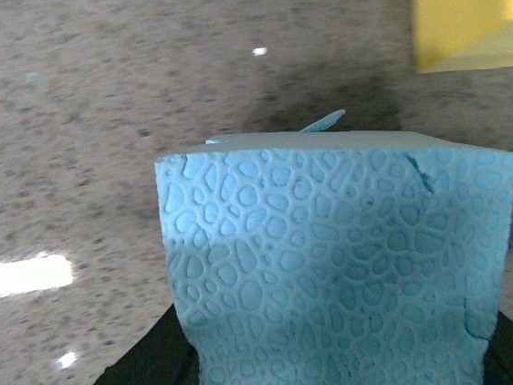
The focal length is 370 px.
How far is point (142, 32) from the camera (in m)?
0.126
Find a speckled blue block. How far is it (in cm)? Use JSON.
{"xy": [334, 259], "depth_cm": 6.3}
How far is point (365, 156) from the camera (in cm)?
6.1
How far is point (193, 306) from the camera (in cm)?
6.6
